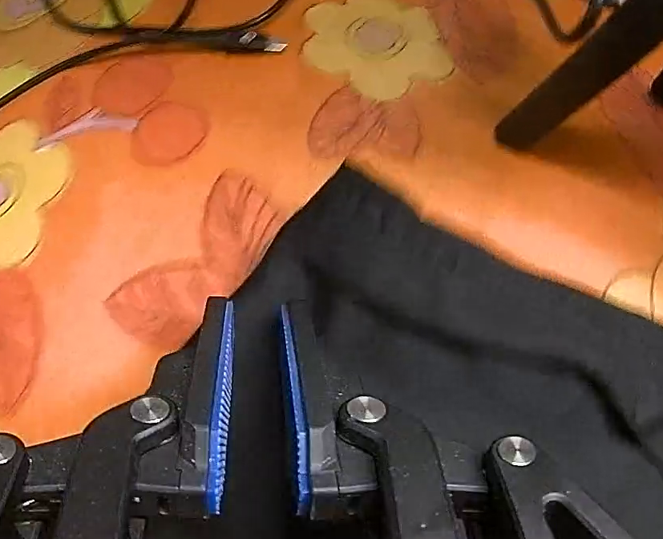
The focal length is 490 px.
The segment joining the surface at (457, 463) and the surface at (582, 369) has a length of 7.4 centimetres.
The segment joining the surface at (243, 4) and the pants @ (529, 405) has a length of 19.9 centimetres.
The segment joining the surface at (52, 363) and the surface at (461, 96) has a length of 17.2 centimetres.
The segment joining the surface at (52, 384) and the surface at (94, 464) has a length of 8.5 centimetres.
